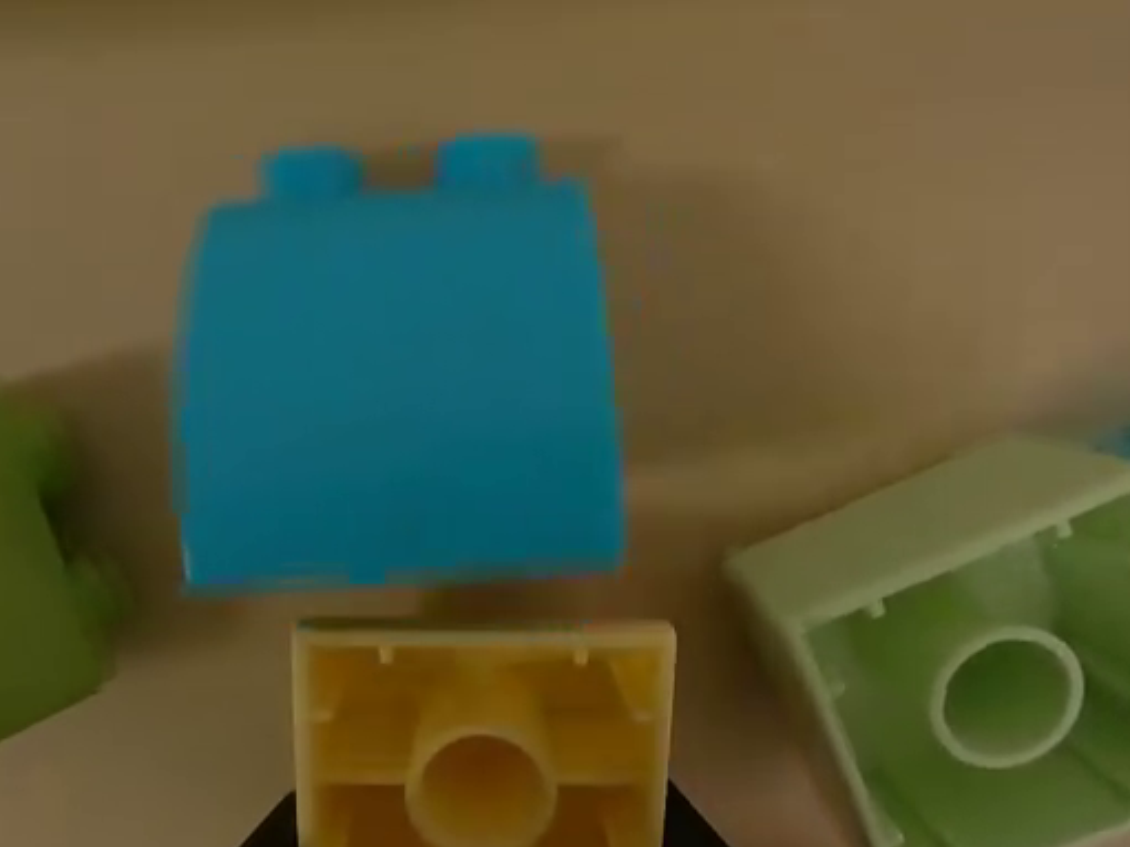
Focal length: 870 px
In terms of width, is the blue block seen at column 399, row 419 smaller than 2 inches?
Yes

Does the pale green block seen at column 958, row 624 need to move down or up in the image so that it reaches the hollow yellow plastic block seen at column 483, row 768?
down

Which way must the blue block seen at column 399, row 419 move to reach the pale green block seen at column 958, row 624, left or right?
right

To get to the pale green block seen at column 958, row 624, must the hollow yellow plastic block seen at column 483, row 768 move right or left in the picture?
right

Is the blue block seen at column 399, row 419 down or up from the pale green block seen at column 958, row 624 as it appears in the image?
up

